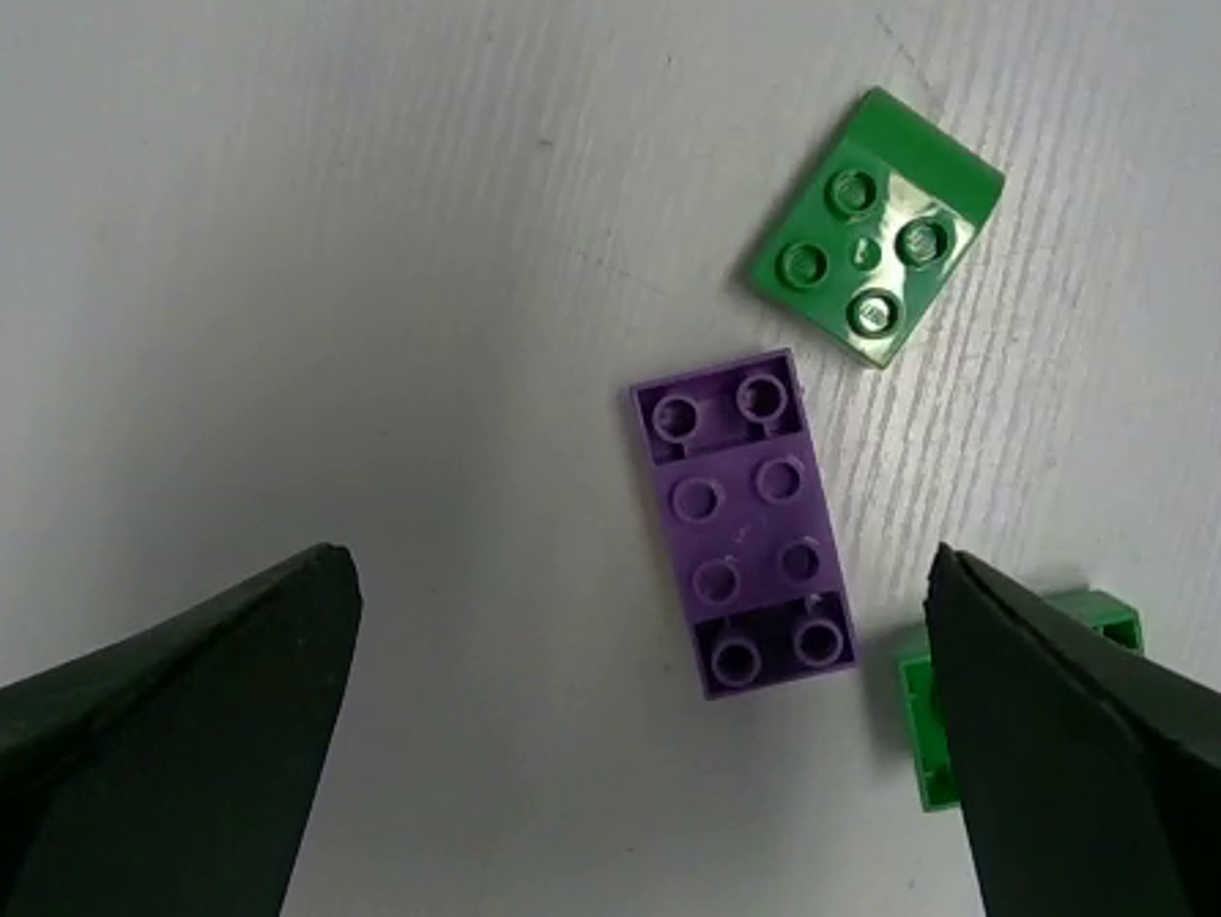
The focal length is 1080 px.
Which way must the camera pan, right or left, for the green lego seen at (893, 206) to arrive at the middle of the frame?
right
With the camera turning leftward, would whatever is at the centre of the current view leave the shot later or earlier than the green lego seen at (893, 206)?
later
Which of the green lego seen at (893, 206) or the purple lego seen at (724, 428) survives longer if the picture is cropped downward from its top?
the purple lego
